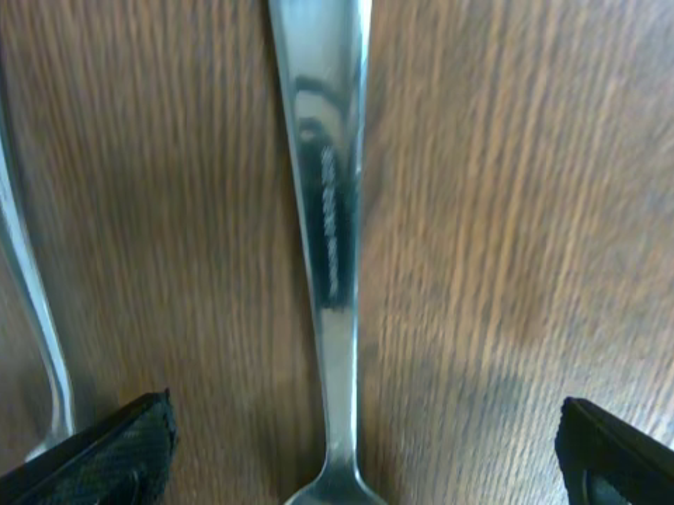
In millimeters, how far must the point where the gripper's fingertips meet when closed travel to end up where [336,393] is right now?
27

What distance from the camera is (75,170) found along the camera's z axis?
0.366ft

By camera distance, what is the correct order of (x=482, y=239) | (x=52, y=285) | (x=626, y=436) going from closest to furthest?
(x=626, y=436)
(x=482, y=239)
(x=52, y=285)

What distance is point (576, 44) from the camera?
3.01 inches

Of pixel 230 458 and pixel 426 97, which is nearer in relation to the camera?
pixel 426 97

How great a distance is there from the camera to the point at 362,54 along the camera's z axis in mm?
85

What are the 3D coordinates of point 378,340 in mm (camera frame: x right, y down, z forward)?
(10, 21, 111)

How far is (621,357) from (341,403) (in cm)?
6.9

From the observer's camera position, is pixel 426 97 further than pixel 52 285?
No

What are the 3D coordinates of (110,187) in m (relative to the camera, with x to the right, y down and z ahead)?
(-0.054, -0.016, 0.111)

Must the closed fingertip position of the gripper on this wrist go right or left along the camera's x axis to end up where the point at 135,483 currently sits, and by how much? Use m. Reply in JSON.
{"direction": "left", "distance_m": 0.041}

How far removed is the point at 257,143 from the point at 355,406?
7.2 centimetres

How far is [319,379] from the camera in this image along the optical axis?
121 millimetres

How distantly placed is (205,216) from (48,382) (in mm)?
88

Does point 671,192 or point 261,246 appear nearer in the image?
point 671,192

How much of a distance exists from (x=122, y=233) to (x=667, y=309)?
0.126m

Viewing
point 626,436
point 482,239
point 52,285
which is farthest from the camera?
point 52,285

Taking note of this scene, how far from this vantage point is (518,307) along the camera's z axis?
0.099 metres

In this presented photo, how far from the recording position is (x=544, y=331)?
10.0 cm

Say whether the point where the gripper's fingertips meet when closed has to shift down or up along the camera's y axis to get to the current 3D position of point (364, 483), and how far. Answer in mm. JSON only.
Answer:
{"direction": "down", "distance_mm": 33}

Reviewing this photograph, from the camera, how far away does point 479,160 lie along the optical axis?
0.290 ft

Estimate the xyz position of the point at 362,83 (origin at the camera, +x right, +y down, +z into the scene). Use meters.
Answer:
(0.005, -0.033, 0.087)

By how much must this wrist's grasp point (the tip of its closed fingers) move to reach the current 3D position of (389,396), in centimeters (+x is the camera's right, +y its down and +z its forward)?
(0.9, 0.3, 2.3)

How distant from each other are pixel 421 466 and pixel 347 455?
21 mm

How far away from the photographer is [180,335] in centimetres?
12.6

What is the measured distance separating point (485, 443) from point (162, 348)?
0.091m

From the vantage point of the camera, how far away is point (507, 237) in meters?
0.093
